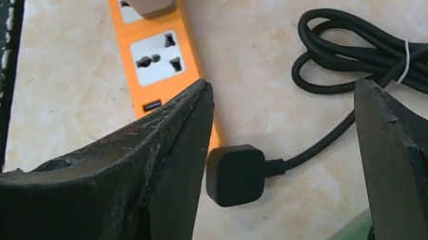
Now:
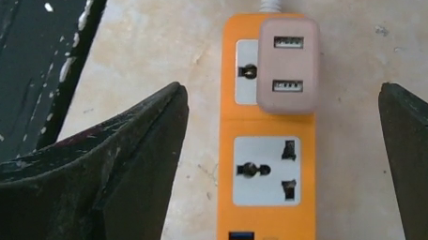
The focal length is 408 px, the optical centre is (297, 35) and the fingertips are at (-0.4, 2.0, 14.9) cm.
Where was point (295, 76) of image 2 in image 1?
out of view
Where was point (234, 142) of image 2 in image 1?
[130, 48]
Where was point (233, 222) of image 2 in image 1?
[143, 98]
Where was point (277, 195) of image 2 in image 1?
[169, 70]
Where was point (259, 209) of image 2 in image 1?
[159, 83]
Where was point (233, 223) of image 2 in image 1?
[143, 98]
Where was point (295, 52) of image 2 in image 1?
out of view
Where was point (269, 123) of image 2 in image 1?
[151, 28]
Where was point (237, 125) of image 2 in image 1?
[129, 36]
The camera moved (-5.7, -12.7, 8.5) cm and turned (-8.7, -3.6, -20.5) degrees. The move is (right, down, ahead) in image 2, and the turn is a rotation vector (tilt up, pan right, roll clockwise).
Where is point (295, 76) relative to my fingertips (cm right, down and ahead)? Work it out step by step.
In image 1: out of view, so can't triangulate
Depth by eye: about 16.5 cm
Right of the camera = (x - centre x) * depth / focal length = (295 - 297) * 16.5 / 408 = -0.1 cm
Down from the camera = (y - centre y) * depth / focal length = (76 - 35) * 16.5 / 408 = 1.7 cm
From the fingertips = (right, down, depth) - fingertips = (-0.1, 1.7, 16.5) - (-0.4, 2.0, 14.9) = (0.3, -0.3, 1.6) cm
Between the fingers? maybe
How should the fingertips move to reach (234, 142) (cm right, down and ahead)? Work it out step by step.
In image 1: (130, 48)
Lens distortion: small
Corrected for the turn = (130, 48) rotated by (8.7, 3.6, 20.5) degrees = (173, -67)
Disparity in y = -67 - 142 = -209 px
Pixels from centre = -67 - 35 = -102 px
Depth = (focal length * move down - pixels from centre * move ahead) / disparity = (408 * (-12.7) - (-102) * 8.5) / (-209) = (-5181.6 - (-867)) / (-209) = -4314.6 / (-209) = 20.6 cm
Right of the camera = (x - centre x) * depth / focal length = (234 - 297) * 20.6 / 408 = -3.2 cm
Down from the camera = (y - centre y) * depth / focal length = (142 - 35) * 20.6 / 408 = 5.4 cm
From the fingertips = (right, down, depth) - fingertips = (-3.2, 5.4, 20.6) - (-0.4, 2.0, 14.9) = (-2.8, 3.4, 5.7) cm
Between the fingers? no
